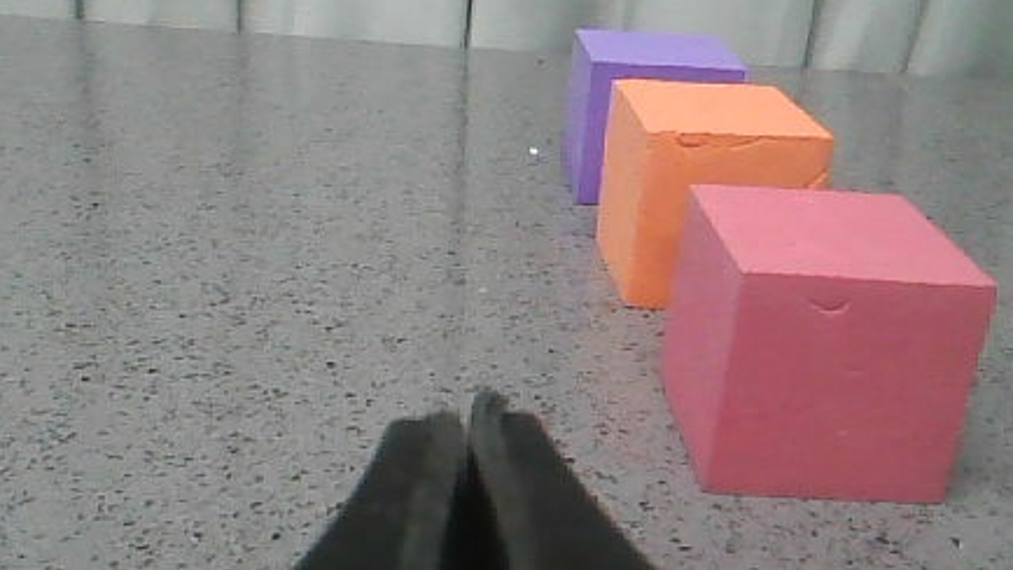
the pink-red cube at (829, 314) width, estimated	8.1 centimetres
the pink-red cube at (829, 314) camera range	26.6 centimetres
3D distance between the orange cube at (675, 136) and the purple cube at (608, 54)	10.5 centimetres
